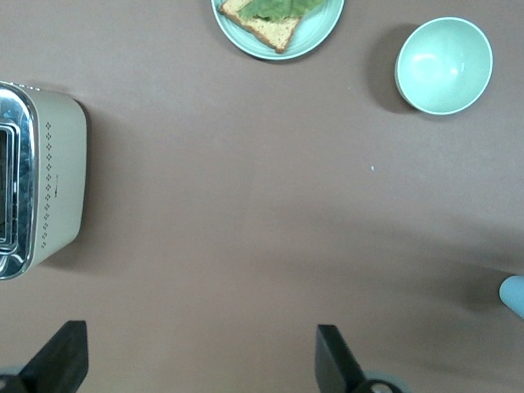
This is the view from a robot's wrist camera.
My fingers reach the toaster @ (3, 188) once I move 0.271 m to the left, 0.046 m up and 0.325 m forward.
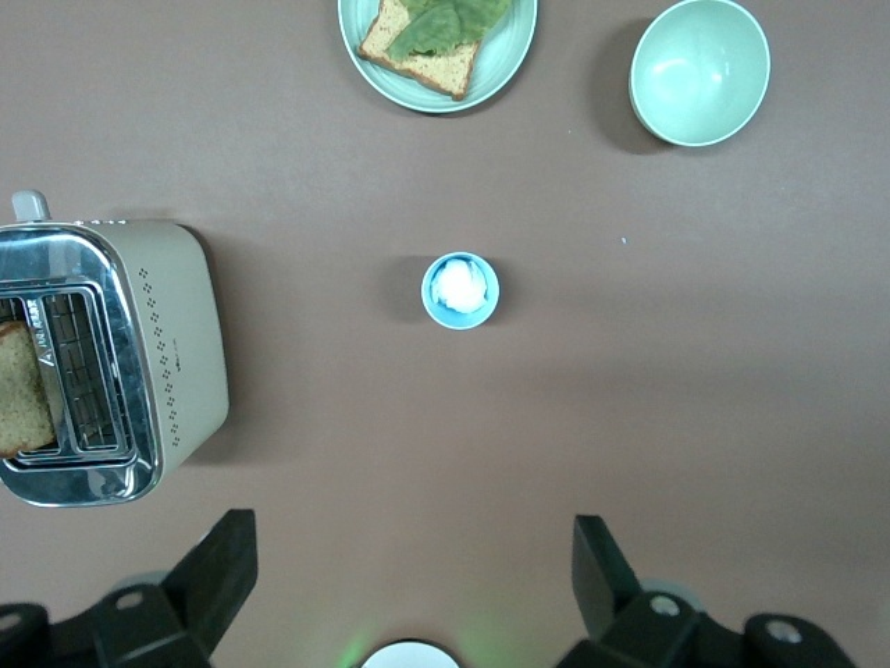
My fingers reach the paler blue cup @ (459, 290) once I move 0.021 m to the right, 0.079 m up and 0.434 m forward.
